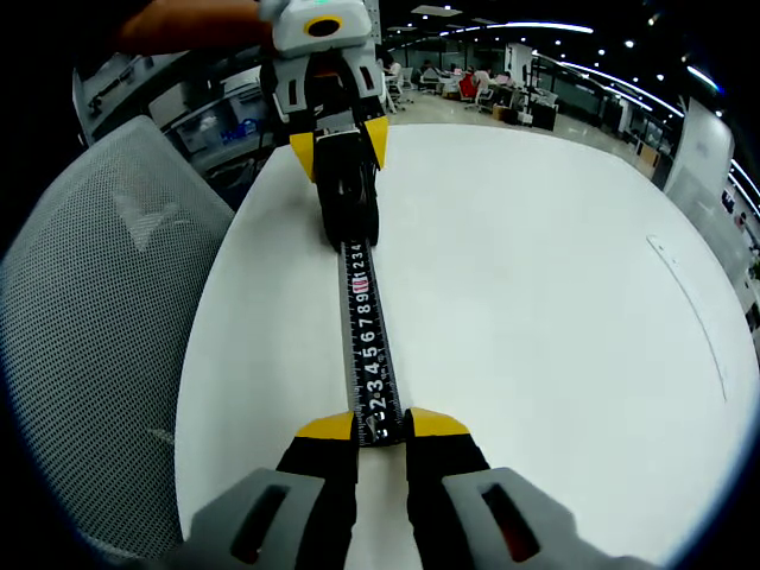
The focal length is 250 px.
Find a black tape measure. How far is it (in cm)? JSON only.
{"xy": [378, 410], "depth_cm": 11.1}
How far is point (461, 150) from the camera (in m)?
0.359
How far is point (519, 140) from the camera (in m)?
0.423
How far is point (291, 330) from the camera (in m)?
0.163
